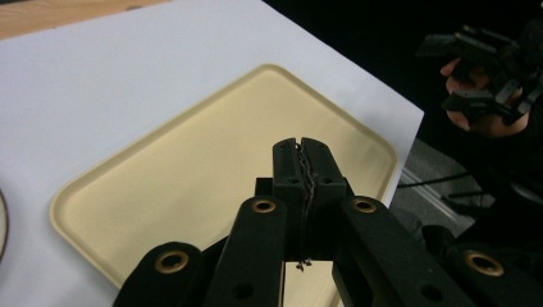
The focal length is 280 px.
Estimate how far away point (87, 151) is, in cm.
28.3
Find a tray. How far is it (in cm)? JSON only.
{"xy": [163, 195], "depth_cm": 28.0}
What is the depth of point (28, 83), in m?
0.307
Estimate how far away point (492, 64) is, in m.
0.321
